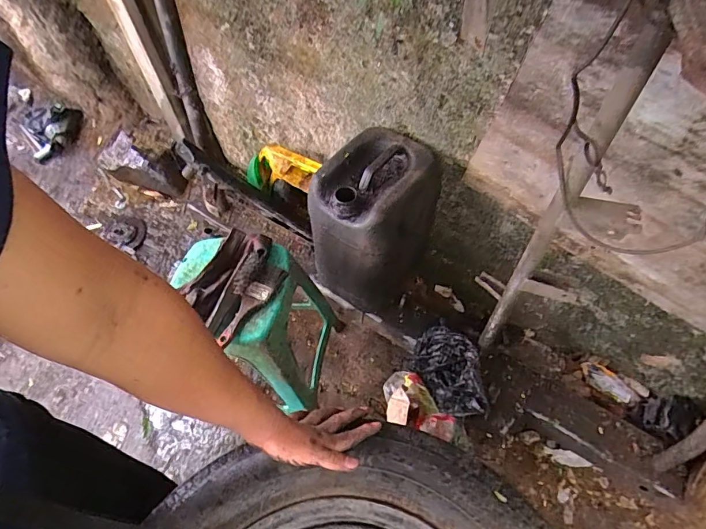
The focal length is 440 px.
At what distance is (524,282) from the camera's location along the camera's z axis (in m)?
0.841

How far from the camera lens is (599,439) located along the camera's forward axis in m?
0.998

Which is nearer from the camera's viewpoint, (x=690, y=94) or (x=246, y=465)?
(x=246, y=465)

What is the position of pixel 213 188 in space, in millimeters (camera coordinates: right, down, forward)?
(-390, -214, 1226)

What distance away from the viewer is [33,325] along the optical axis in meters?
0.267

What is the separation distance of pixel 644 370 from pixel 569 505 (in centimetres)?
37.5

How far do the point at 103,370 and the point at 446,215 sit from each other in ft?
3.068

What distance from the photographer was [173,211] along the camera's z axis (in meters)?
1.592

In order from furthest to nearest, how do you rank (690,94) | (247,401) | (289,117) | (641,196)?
(289,117)
(641,196)
(690,94)
(247,401)

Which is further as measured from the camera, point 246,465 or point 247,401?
point 246,465

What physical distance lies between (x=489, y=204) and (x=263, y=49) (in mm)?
648

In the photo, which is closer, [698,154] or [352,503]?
[352,503]

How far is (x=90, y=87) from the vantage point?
1.557 meters

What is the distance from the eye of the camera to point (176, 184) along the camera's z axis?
1.576m

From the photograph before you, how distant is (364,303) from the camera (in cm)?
112.4

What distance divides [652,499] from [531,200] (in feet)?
2.446

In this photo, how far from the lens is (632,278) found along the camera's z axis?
3.002 ft

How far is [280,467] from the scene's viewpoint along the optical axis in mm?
531

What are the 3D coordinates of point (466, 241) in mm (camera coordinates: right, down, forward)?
(300, -62, 1157)

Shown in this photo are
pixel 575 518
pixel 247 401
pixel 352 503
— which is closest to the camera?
pixel 247 401

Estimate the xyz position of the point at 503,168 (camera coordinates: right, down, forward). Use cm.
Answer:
(31.6, -20.1, 91.8)

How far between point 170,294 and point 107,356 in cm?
6.3

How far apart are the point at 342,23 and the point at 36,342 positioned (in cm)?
79.5
